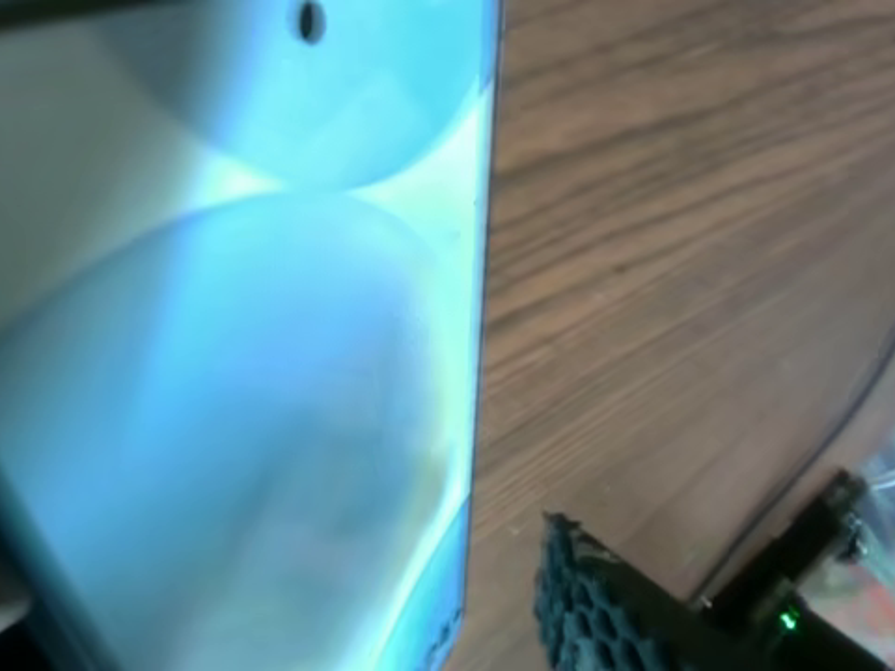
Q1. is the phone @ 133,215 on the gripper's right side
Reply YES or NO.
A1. NO

